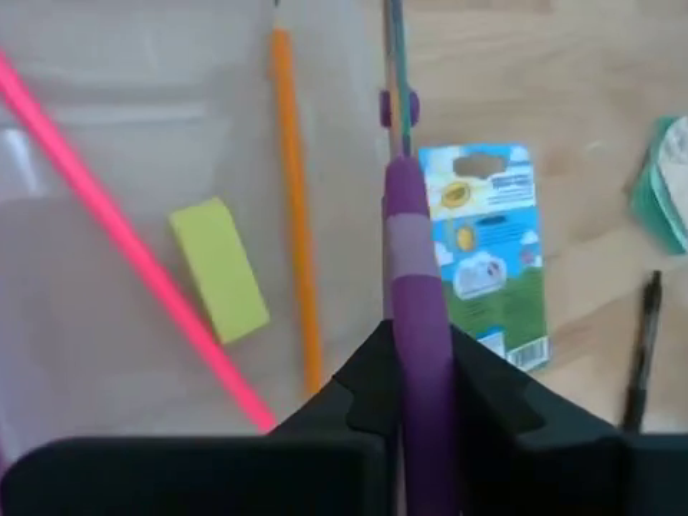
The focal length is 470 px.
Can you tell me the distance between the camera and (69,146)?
15.3 centimetres

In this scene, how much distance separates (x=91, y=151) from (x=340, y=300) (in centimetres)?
10.7

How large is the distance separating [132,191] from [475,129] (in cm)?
16.6

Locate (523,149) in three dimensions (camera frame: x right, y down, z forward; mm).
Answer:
(88, -53, 222)

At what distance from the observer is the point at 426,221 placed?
0.100m

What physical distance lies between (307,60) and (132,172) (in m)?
0.082

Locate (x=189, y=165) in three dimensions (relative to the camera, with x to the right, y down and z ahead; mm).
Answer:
(-55, -33, 172)

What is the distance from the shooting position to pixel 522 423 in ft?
0.194

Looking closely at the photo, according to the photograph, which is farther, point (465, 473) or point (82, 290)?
point (82, 290)

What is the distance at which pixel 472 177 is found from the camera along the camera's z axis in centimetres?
20.5

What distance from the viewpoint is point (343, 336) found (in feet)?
0.672

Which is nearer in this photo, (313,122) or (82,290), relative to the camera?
(82,290)

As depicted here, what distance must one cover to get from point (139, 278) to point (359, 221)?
0.091 m

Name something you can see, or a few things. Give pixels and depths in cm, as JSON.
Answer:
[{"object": "pink pencil", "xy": [102, 215], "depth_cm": 15.5}, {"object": "orange pencil", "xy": [295, 215], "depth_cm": 18.8}]

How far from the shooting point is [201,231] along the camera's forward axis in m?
0.165

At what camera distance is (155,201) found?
0.548ft

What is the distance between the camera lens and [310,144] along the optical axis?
193mm

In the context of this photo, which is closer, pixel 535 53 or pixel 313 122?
pixel 313 122
